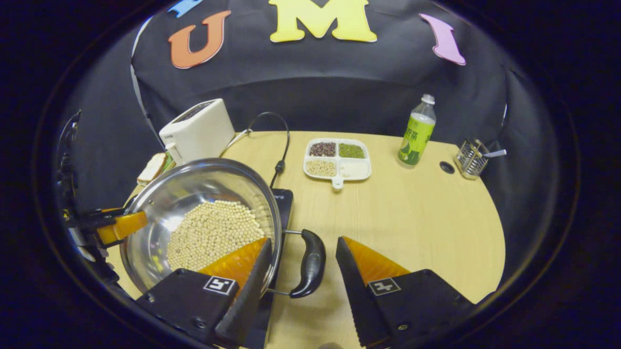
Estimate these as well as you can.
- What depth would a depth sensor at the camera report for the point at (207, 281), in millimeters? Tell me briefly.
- The point at (207, 281) sits about 60 mm away.
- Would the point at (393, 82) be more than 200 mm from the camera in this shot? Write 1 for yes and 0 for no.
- 1
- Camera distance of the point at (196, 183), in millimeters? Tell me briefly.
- Approximately 240 mm.
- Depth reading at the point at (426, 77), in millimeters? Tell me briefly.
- Maybe 398 mm.
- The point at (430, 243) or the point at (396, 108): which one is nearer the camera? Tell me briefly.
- Looks like the point at (430, 243).
